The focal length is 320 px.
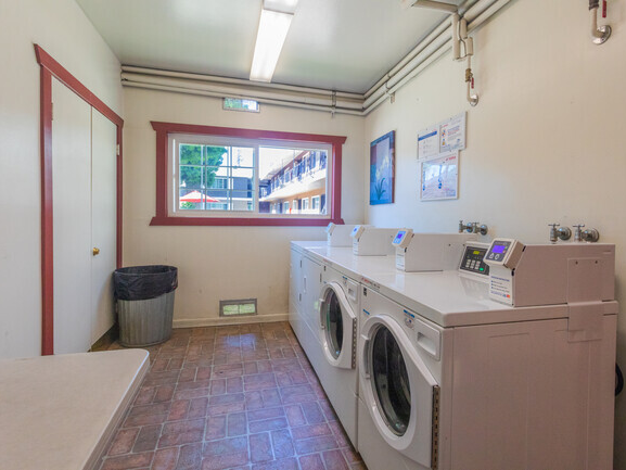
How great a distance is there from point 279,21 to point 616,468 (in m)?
2.97

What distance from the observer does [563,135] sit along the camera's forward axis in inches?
57.8

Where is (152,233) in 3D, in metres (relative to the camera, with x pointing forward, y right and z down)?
(3.32, -1.63, -0.01)

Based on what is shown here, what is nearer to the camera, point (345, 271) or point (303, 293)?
point (345, 271)

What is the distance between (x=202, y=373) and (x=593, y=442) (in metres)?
2.28

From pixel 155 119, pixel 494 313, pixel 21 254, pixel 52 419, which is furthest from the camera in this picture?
pixel 155 119

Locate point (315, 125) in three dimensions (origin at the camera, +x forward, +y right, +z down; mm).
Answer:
(3644, 30, -1253)

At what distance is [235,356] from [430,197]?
6.80ft

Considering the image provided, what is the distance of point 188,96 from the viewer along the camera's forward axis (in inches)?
131

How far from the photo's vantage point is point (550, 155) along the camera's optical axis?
1.53m

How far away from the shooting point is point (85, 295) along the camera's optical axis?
246cm

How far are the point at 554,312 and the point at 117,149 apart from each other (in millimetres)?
3505

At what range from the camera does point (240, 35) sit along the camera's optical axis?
2552 millimetres

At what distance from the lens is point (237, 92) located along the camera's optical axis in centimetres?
335

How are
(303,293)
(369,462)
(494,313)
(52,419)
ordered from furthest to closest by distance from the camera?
(303,293), (369,462), (494,313), (52,419)

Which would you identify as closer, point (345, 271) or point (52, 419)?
point (52, 419)

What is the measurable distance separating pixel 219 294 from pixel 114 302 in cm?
95

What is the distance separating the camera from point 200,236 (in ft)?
11.2

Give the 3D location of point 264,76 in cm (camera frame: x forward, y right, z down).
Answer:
(296, -45, -146)

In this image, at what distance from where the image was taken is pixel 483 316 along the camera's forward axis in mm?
979

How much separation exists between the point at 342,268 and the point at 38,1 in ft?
7.41

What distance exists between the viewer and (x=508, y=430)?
3.33 feet

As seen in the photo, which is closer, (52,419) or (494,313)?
(52,419)
